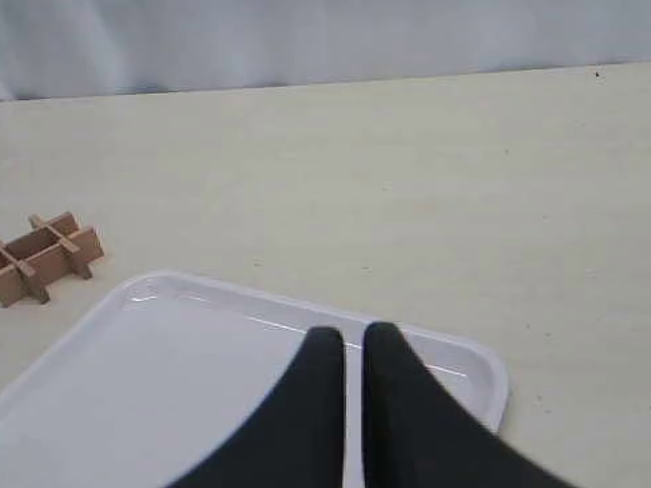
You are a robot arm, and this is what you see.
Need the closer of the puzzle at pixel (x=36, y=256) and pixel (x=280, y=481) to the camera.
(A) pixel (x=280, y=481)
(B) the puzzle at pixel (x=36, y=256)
(A)

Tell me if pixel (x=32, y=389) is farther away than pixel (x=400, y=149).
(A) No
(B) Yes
(A)

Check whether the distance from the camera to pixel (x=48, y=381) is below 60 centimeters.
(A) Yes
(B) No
(A)

